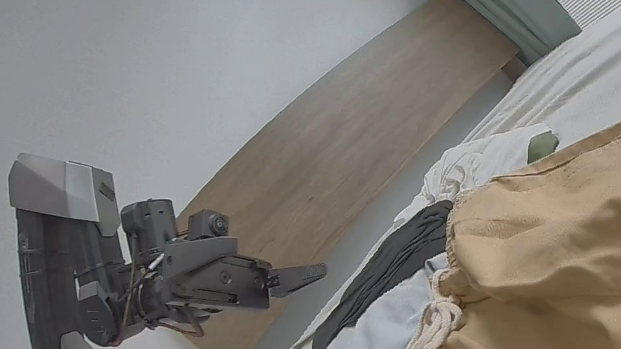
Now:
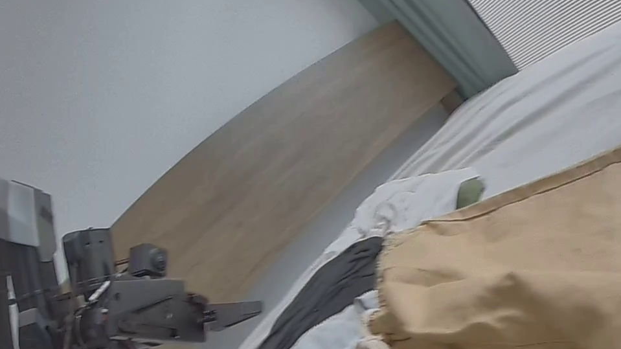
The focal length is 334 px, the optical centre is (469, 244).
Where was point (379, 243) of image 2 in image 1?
[448, 205]
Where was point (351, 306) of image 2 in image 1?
[421, 270]
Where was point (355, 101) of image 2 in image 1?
[416, 73]
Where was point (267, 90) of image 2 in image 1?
[327, 70]
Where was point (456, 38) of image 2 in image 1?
[514, 2]
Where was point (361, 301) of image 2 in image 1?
[431, 264]
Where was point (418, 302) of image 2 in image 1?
[494, 253]
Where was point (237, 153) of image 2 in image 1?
[303, 133]
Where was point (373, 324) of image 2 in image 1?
[443, 284]
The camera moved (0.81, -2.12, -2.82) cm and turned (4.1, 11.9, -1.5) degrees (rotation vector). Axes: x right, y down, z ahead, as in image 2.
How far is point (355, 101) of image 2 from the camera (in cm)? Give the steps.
In image 1: (416, 73)
Lens distortion: too large to triangulate
Estimated depth ≈ 106.7 cm
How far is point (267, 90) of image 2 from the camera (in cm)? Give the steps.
In image 1: (327, 70)
Lens distortion: too large to triangulate
Estimated depth ≈ 92.9 cm
